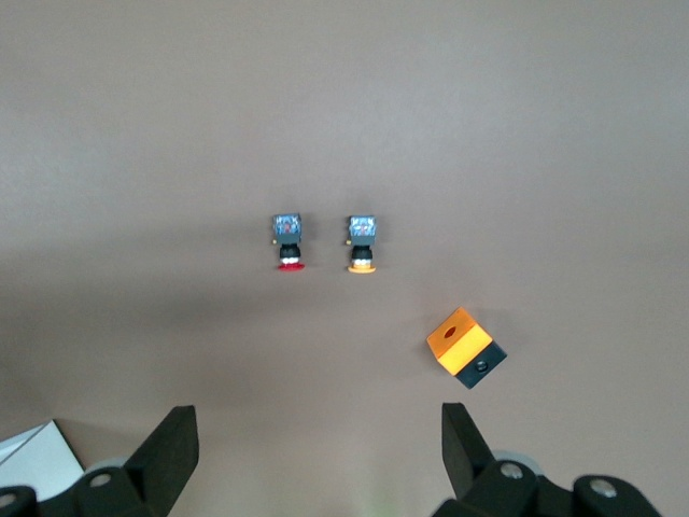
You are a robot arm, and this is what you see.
Distance of the spot at (x=227, y=25) from the lens?
1. 52.5 cm 2. 24.4 cm
1
What distance separates the spot at (x=190, y=36) from the camera?
1. 52.7 cm 2. 101.3 cm 3. 27.5 cm
1
How far off is the spot at (x=437, y=494) from whoever took this picture?
1. 21.4 cm 2. 68.7 cm 3. 123.1 cm 4. 38.4 cm
2
How far into the scene is the spot at (x=568, y=270), counting from the camera?
1. 28.5 cm 2. 60.4 cm
2
Under 90 cm from the camera, the spot at (x=25, y=17)?
1. Yes 2. No
1
